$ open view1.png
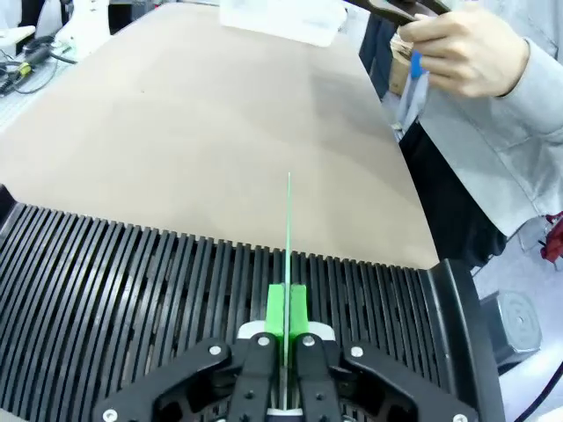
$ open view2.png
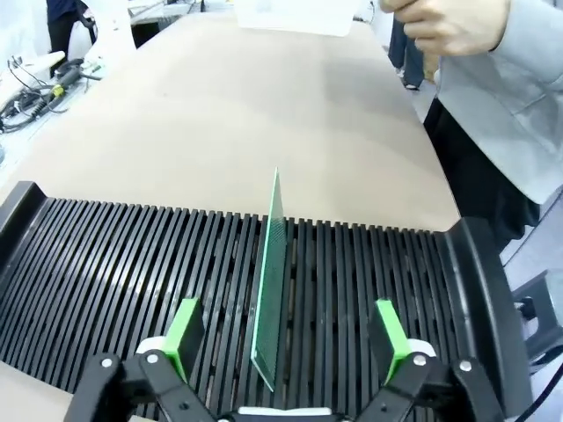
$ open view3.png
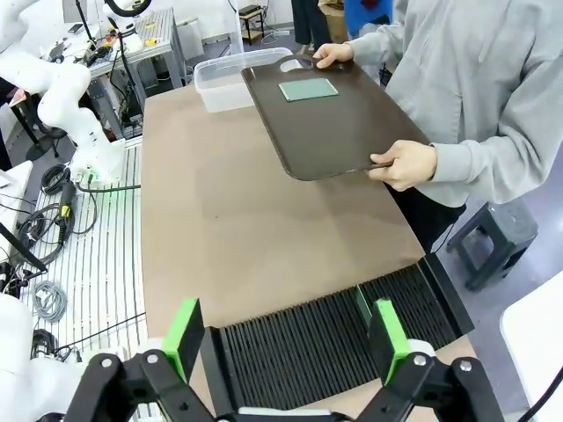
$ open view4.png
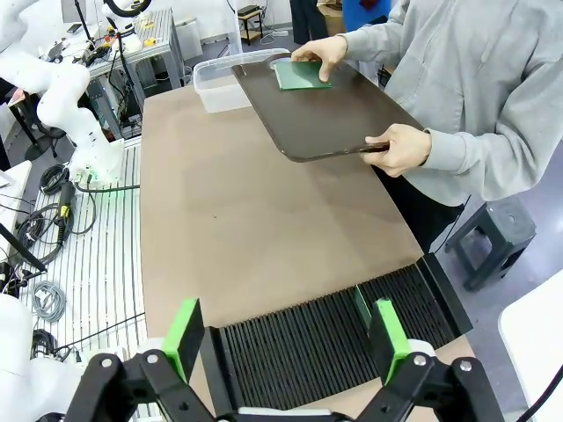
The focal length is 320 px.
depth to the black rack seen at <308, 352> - 515 mm.
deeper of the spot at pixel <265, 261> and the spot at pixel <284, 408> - The spot at pixel <265, 261>.
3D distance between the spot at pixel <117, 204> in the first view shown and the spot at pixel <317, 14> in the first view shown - 631 mm.
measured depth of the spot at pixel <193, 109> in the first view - 410 mm.
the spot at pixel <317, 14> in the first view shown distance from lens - 630 mm.
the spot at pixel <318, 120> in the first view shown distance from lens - 459 mm.
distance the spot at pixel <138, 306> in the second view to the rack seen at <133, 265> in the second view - 38 mm.
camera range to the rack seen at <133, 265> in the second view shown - 236 mm.
